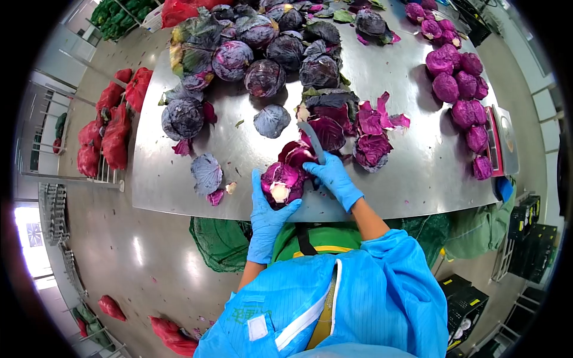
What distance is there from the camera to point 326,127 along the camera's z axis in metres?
0.43

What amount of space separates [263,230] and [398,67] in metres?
0.68

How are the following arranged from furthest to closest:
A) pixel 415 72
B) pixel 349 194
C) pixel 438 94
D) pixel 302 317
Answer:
1. pixel 415 72
2. pixel 438 94
3. pixel 349 194
4. pixel 302 317

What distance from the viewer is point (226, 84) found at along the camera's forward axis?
1.787 feet

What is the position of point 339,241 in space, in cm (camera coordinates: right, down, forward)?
(11.5, 16.0, 41.2)

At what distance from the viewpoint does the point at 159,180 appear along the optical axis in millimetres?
521

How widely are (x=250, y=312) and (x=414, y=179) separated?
53.5 cm

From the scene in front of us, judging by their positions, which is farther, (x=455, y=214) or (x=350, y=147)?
(x=455, y=214)

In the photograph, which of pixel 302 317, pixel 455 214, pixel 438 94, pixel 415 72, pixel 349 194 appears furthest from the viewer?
pixel 455 214

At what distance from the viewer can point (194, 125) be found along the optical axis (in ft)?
1.45

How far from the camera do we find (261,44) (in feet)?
1.47

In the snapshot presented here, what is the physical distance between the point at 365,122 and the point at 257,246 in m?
0.41

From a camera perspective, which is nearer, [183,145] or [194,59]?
[194,59]

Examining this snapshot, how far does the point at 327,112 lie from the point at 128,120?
2194 mm

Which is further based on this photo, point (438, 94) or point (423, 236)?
point (423, 236)

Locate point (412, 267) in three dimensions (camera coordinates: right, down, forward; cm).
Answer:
(20.6, 15.7, 23.3)

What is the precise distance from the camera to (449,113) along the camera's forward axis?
470 mm

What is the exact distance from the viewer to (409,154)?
46.9cm

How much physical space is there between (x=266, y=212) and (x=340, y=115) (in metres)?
0.31

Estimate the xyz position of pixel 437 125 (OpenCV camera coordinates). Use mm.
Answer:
(508, -175, 474)

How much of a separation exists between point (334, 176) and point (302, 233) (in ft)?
0.58

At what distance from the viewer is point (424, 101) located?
0.48 m

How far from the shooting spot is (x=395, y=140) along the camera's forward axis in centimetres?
47.4
